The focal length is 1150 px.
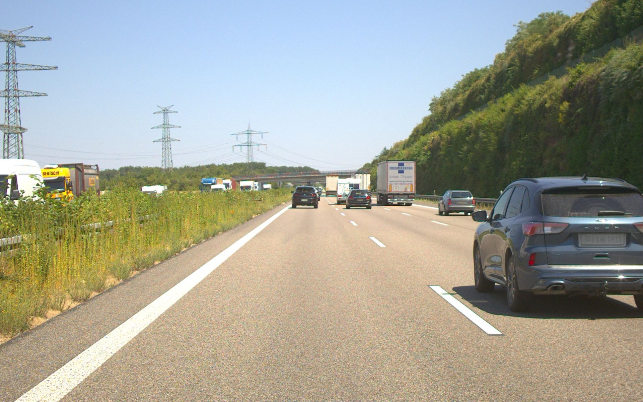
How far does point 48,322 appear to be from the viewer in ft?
42.5

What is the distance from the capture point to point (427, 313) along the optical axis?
14.0 meters

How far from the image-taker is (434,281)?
61.6ft

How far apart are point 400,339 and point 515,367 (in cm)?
214

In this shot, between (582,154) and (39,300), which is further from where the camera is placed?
(582,154)

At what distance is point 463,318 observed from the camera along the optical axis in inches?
530

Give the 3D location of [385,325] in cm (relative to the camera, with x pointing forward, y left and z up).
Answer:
(1279, -74, -143)

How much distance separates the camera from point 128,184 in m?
25.4

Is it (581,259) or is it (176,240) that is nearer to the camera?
(581,259)

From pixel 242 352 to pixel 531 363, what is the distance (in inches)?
103

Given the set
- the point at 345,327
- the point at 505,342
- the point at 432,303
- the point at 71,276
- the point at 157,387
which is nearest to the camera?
the point at 157,387

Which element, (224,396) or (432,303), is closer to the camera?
(224,396)

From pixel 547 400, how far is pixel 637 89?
54841 mm

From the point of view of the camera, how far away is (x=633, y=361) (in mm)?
10215

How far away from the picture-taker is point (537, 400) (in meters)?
8.23

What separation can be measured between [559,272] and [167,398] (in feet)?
16.5

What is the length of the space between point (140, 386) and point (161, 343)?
240 cm

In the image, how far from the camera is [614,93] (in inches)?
2544

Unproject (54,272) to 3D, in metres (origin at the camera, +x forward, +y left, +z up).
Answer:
(15.37, 3.54, -1.00)

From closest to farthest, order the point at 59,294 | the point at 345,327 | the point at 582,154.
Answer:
the point at 345,327
the point at 59,294
the point at 582,154

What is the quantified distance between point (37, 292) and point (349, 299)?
456cm

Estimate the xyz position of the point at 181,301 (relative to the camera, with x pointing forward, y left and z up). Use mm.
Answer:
(15261, 1834, -1381)

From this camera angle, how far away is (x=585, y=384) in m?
8.97
